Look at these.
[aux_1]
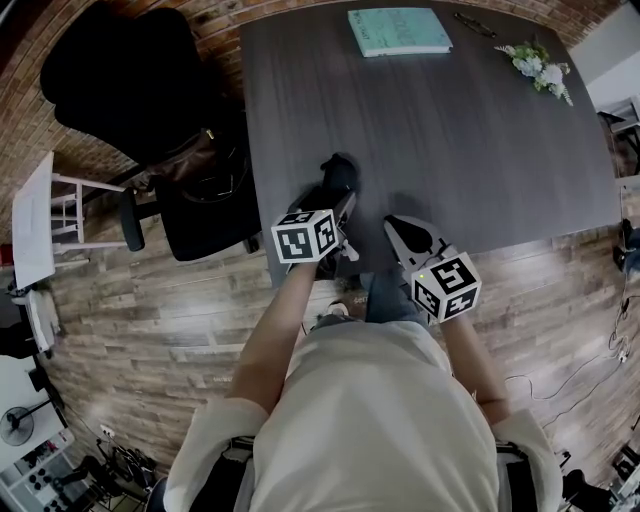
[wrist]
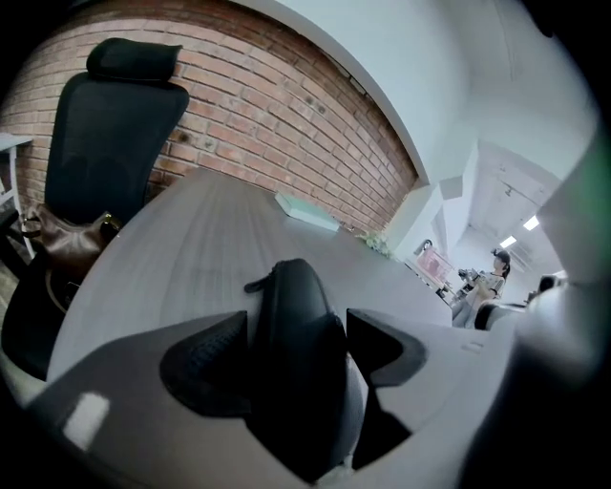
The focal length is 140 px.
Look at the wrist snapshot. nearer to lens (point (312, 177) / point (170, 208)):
point (170, 208)
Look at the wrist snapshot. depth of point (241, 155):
50.1 centimetres
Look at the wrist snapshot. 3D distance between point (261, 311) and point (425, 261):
237.9 centimetres
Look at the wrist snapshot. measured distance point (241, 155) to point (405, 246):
147.3 centimetres
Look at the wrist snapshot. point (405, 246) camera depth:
120.7 centimetres
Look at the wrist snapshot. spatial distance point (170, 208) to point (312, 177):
62.9 centimetres
